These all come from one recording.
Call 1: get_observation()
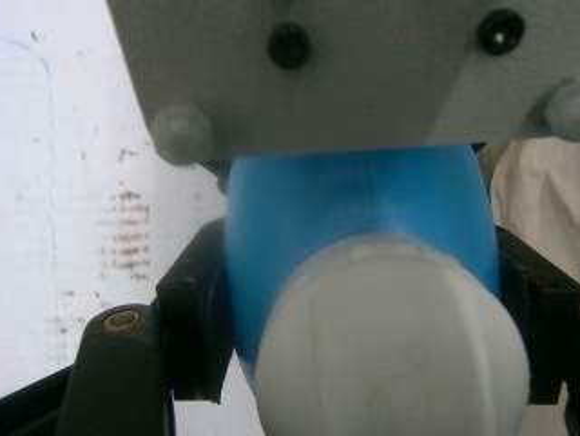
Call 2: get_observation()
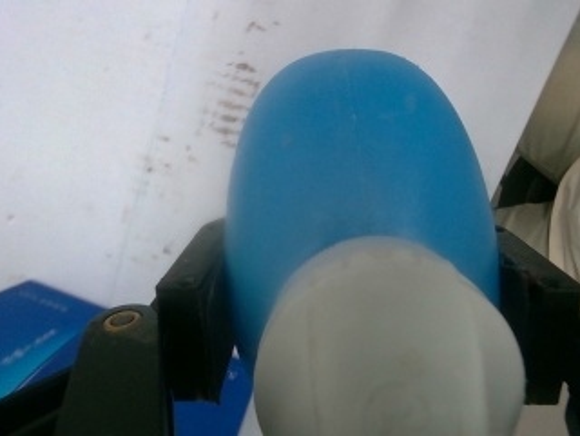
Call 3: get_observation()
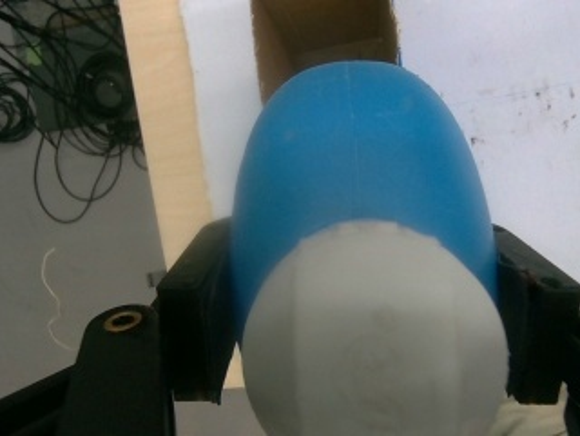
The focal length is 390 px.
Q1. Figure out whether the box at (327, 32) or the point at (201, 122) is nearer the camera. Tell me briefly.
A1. Should be the box at (327, 32).

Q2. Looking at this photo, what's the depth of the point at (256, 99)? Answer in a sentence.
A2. Its depth is about 17.8 inches.

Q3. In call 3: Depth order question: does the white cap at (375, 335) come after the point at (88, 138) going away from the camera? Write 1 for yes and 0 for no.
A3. 0

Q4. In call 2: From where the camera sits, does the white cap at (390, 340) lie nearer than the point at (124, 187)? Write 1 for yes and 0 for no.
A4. 1

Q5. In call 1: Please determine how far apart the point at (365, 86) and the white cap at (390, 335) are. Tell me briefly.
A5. Roughly 1.4 inches in a straight line.

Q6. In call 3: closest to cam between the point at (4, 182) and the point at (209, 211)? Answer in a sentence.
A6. The point at (209, 211) is closer to the camera.

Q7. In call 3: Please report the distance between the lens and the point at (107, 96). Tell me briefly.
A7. Looks like 47.8 inches.

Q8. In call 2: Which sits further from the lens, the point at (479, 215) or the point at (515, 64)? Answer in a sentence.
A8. That would be the point at (515, 64).

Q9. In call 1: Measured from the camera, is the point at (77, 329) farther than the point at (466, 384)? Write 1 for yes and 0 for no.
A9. 1

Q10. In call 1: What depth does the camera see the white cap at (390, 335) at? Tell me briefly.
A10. 2.2 inches or so.

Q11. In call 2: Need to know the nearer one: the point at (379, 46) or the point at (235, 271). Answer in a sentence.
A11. The point at (235, 271) is closest.

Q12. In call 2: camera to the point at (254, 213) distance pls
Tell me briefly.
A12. Looks like 3.2 inches.

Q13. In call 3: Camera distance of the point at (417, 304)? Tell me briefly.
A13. Roughly 2.2 inches.

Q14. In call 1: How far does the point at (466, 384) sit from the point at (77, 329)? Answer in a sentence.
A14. That's roughly 13.8 inches.

